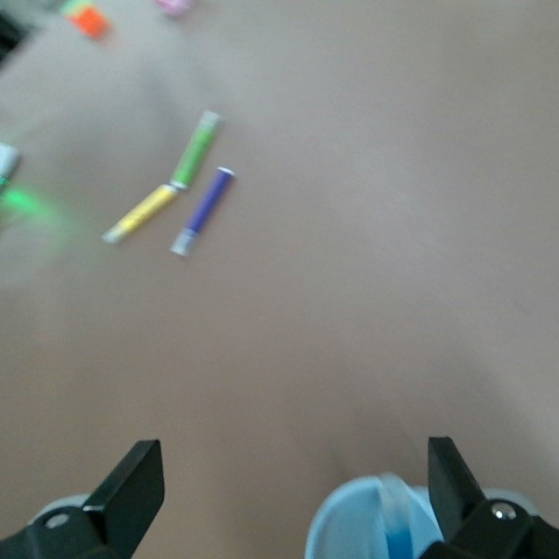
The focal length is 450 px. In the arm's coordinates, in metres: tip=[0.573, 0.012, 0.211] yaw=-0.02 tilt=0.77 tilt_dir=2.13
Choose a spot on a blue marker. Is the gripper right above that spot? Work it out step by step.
Blue marker: pixel (396, 526)
Where the gripper would land: (446, 484)
Gap right in the image ≈ -0.013 m
Gap up in the image ≈ -0.026 m
Image right, in the arm's axes = (cos(yaw), sin(yaw)) = (cos(-0.02), sin(-0.02)) = (1.000, -0.020)
Image up, in the arm's axes = (-sin(yaw), cos(yaw)) = (0.020, 1.000)
Move = gap right × image right + gap up × image up = -0.013 × (1.000, -0.020) + (-0.026) × (0.020, 1.000) = (-0.014, -0.026) m
Target = tip + move = (0.573, 0.012) + (-0.014, -0.026) = (0.559, -0.014) m
Distance to move = √((-0.014)² + (-0.026)²) = 0.030 m
Lined up (within 0.02 m)? 0.030 ≥ 0.02, so no
